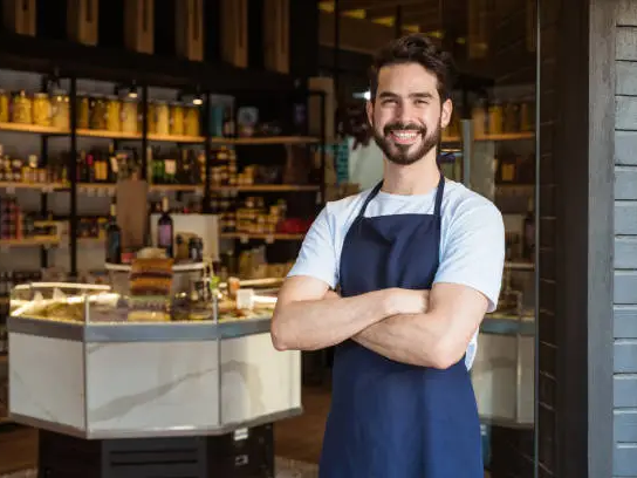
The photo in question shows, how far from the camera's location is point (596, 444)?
10.2ft

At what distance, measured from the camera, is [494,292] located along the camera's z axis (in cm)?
230

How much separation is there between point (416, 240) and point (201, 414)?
3.07m

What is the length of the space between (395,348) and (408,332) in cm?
5

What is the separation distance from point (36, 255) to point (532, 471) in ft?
18.6

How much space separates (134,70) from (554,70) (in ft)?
18.2

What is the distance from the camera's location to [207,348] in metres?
5.16

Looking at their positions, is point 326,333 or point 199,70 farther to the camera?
point 199,70

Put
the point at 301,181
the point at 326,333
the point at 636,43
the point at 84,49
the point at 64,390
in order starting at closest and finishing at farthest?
the point at 326,333 < the point at 636,43 < the point at 64,390 < the point at 84,49 < the point at 301,181

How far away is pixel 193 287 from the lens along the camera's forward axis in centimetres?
552

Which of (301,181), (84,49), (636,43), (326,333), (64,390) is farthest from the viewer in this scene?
(301,181)

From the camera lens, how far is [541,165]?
3294 millimetres

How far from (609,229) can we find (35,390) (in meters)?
3.35

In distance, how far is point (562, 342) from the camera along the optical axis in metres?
3.18

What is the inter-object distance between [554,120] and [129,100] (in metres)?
6.05

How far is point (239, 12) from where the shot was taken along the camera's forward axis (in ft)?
30.3

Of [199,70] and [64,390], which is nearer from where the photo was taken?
[64,390]

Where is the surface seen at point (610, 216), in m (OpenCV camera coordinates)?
(0.87, -0.07, 3.11)

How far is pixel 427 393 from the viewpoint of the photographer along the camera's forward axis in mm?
2301

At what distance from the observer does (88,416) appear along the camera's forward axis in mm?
5102

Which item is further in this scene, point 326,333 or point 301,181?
point 301,181

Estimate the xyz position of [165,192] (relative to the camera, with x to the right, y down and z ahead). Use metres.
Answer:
(-1.37, -0.41, 9.31)

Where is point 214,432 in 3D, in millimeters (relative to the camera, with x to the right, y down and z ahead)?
(-516, 965, 5190)
